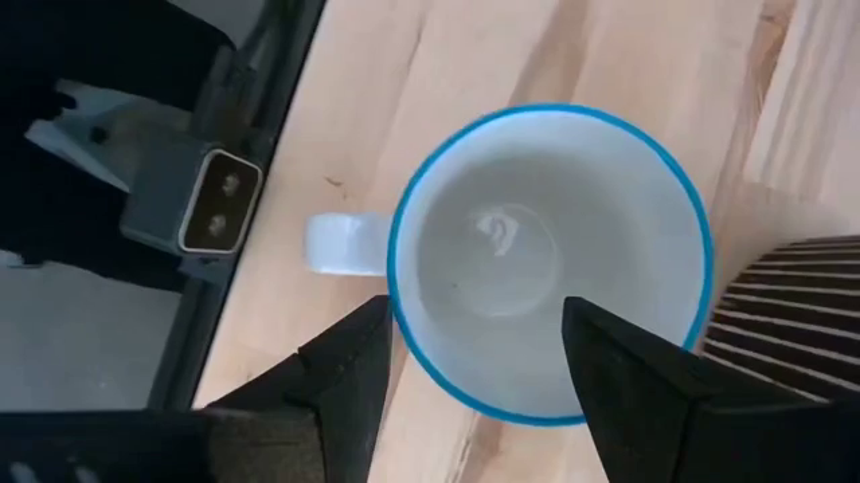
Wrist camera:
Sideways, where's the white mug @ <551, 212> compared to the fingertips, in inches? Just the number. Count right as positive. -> 1.2
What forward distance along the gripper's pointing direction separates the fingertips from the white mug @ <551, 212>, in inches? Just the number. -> 2.1
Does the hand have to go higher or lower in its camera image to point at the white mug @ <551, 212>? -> up
